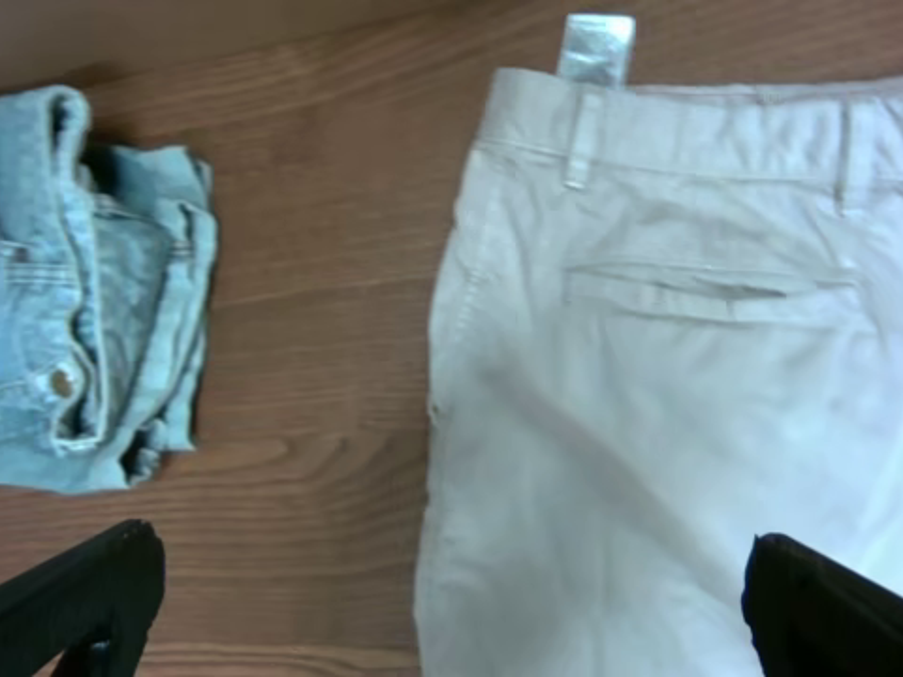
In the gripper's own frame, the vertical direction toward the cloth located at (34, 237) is down.
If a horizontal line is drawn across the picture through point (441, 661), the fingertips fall above it.
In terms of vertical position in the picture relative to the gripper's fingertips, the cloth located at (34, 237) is further up.
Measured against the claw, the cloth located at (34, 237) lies left.
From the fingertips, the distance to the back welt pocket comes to 28 cm.
